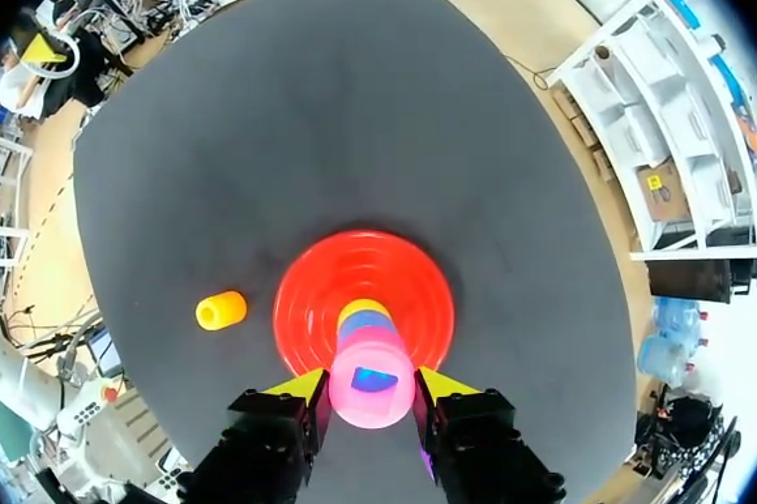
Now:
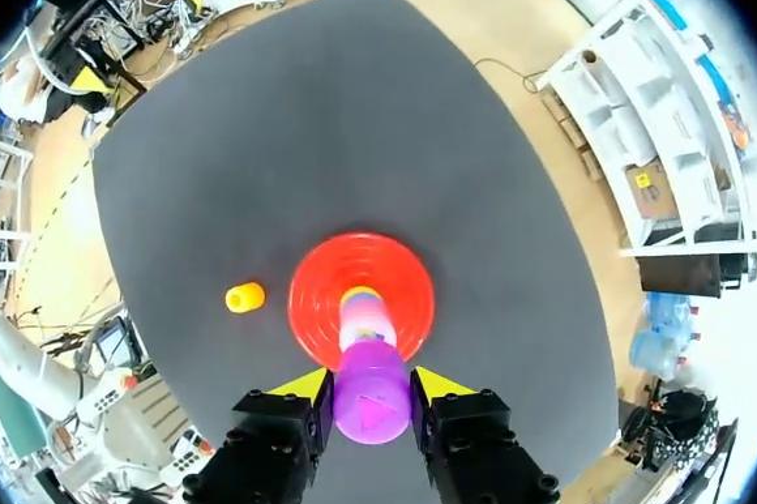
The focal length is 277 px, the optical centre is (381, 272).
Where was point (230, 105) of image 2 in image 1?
[215, 85]
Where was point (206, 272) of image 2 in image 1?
[182, 275]
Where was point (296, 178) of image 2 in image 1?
[285, 164]
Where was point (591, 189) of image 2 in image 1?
[603, 190]
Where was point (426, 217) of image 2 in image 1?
[441, 211]
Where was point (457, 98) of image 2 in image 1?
[474, 78]
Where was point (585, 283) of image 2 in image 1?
[614, 291]
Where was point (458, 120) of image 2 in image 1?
[477, 101]
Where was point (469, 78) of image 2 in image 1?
[486, 58]
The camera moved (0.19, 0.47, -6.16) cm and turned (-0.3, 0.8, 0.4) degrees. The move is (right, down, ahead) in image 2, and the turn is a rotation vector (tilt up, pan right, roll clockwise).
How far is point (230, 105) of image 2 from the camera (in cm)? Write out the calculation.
Match in image 1: (215, 85)
Lens distortion: too large to triangulate
Depth ~ 30.3 cm
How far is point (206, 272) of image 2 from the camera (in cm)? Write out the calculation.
Match in image 1: (182, 275)
Lens distortion: too large to triangulate
Depth ~ 30.7 cm
